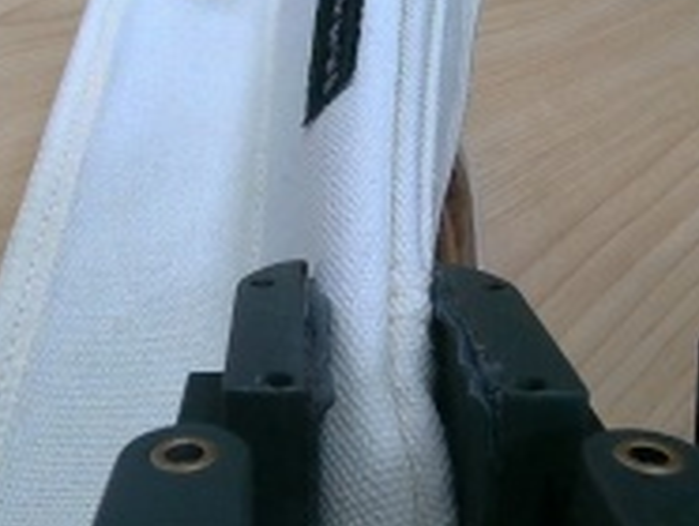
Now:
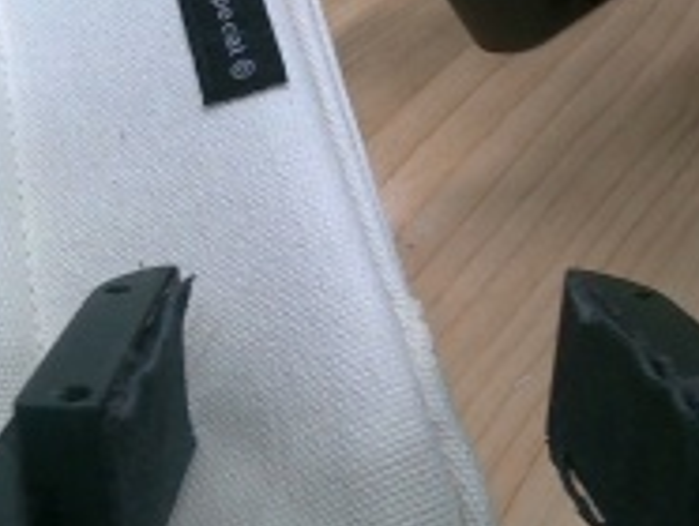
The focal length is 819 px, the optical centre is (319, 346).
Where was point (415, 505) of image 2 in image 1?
out of view
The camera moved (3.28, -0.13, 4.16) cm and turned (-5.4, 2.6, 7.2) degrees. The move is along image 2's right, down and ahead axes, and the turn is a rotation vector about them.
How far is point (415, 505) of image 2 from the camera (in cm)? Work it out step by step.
In image 1: out of view, so can't triangulate
Estimated depth ~ 10.0 cm
